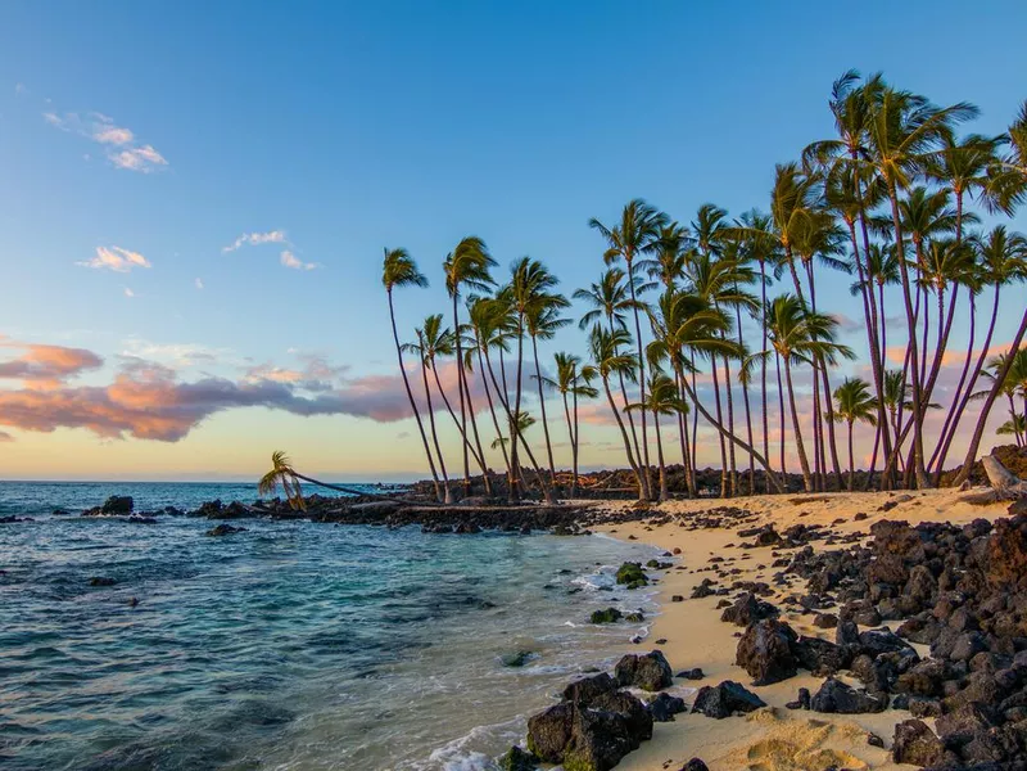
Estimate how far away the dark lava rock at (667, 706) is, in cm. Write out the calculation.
Endpoints: (647, 706), (686, 707)
Real size: about 36.9 cm
Size in pixels = sqrt((686 - 647)^2 + (707 - 706)^2) = 39 px
Focal length: about 620 px
Distance = focal length * real size / size in pixels = 620 * 36.9 / 39 = 586.6 cm
